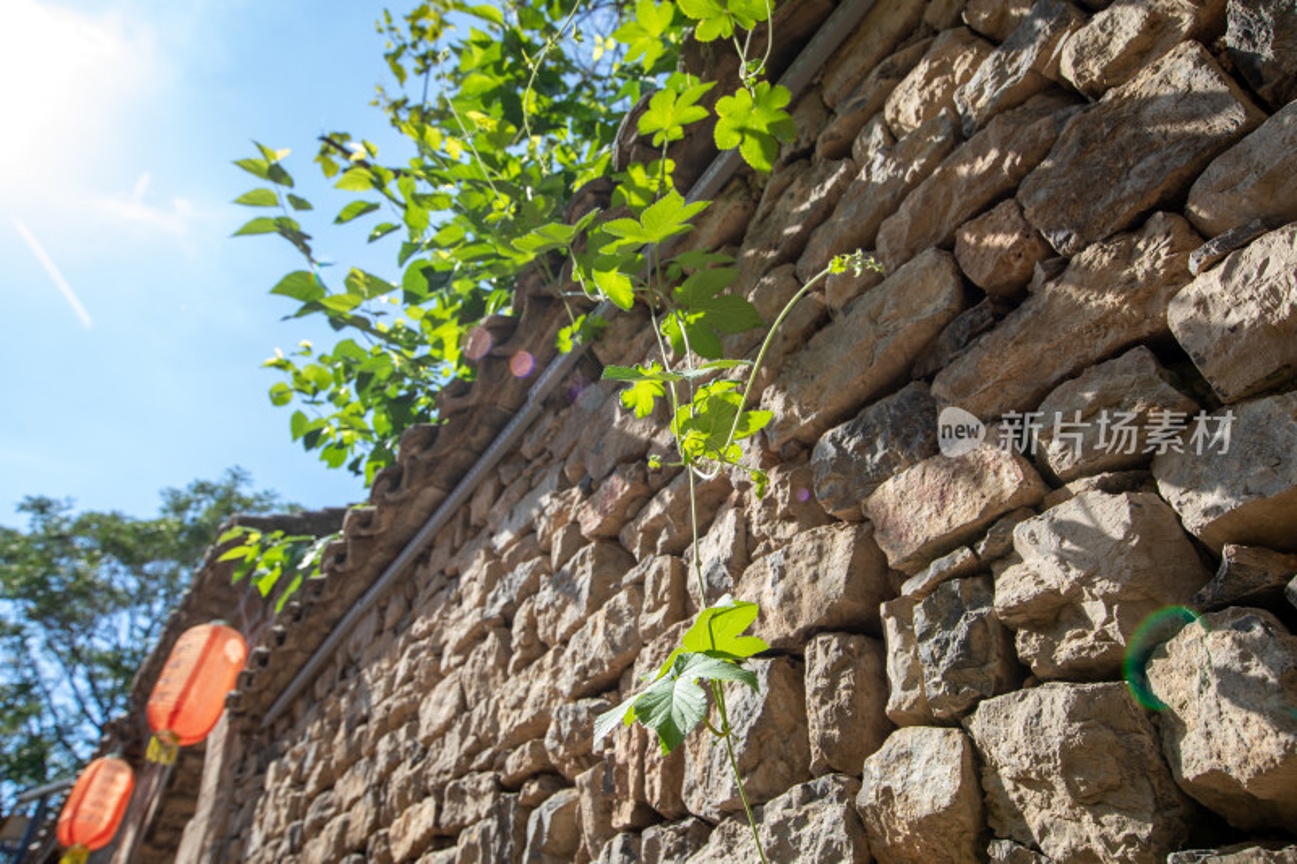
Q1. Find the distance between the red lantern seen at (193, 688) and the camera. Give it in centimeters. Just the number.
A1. 324.1

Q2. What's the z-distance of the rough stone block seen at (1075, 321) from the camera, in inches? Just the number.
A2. 38.7

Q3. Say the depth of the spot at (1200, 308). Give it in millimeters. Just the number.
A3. 883

